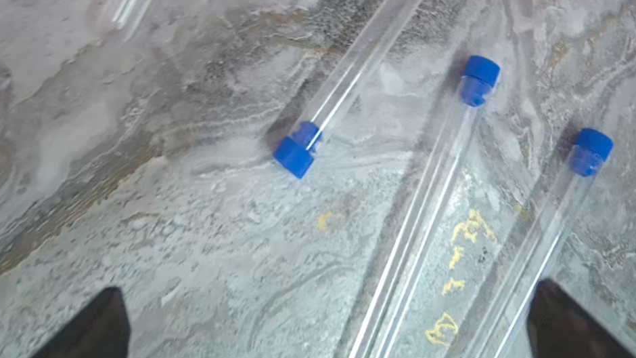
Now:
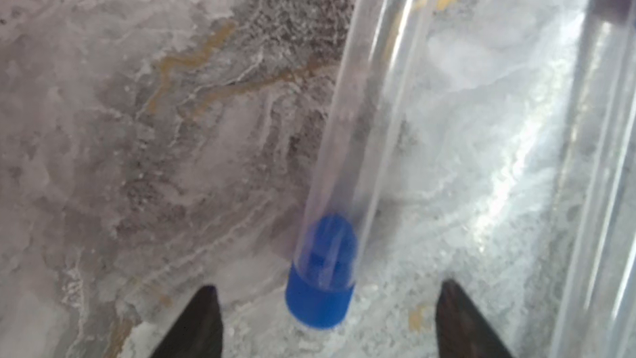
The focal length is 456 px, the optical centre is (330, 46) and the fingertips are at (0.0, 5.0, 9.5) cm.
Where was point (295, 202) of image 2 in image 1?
[291, 115]
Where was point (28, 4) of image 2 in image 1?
out of view
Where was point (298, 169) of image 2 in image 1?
[300, 97]
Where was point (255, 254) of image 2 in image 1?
[254, 137]
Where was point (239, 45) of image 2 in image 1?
[303, 24]
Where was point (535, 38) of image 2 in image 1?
[421, 85]
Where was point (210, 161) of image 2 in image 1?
[261, 72]
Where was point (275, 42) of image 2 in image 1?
[319, 31]
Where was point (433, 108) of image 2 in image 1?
[372, 96]
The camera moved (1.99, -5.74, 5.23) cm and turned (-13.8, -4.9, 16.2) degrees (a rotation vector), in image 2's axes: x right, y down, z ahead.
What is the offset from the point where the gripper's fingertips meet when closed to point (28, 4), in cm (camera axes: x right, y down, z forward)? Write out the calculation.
Match in image 1: out of view, so can't triangulate
Depth by eye ≈ 12.5 cm
Right of the camera = (x - centre x) * depth / focal length = (28 - 330) * 12.5 / 456 = -8.3 cm
Down from the camera = (y - centre y) * depth / focal length = (4 - 46) * 12.5 / 456 = -1.2 cm
From the fingertips = (right, down, depth) - fingertips = (-8.3, -1.2, 12.5) - (0.0, 5.0, 9.5) = (-8.3, -6.2, 3.0) cm
Between the fingers? no
